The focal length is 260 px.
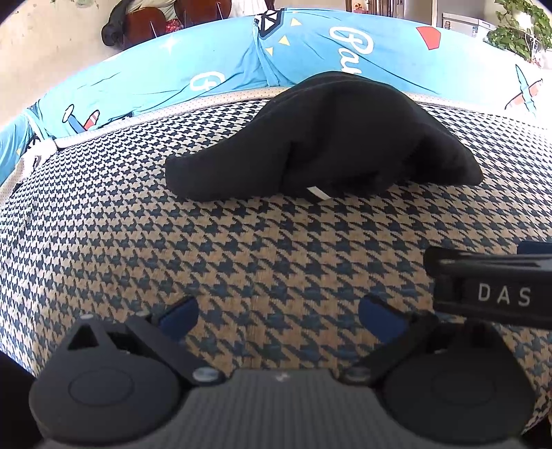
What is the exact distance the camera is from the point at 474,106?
15.03 inches

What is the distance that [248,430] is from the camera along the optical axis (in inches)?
1.55

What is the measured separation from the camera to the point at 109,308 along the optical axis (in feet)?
0.61

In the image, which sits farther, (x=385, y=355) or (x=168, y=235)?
(x=168, y=235)

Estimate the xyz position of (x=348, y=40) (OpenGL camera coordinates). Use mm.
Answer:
(126, 373, -367)

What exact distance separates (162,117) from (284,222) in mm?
397

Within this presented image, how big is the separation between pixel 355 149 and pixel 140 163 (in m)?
0.32

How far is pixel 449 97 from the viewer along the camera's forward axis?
39.7cm

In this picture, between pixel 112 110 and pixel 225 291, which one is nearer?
pixel 225 291

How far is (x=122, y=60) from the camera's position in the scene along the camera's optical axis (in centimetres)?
39.4

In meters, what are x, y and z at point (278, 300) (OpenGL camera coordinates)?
(-0.002, -0.045, -0.182)

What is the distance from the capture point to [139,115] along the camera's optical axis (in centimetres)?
45.2

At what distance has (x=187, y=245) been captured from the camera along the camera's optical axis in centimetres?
22.9

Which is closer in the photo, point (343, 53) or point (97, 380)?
point (97, 380)

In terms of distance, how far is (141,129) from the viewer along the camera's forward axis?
42.0 centimetres

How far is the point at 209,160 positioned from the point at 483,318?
0.24 meters

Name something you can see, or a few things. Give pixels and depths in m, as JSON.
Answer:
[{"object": "small white tag", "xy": [318, 193], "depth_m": 0.234}, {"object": "crumpled black knit garment", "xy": [328, 138], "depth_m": 0.184}, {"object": "blue-and-tan houndstooth cloth", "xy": [276, 241], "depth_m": 0.217}, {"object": "bright blue cartoon-print sheet", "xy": [207, 62], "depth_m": 0.407}]

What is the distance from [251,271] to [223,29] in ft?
1.56
